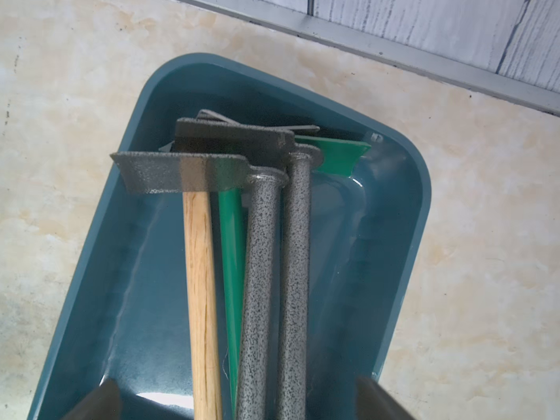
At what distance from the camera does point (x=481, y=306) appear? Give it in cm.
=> ~33.1 centimeters
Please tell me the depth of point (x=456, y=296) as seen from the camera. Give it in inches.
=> ~12.8 inches
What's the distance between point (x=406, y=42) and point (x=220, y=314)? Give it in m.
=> ~0.342 meters
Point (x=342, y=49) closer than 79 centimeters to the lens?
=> yes
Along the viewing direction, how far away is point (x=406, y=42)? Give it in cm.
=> ~33.6 centimeters
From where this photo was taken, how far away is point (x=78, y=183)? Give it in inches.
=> ~9.6 inches
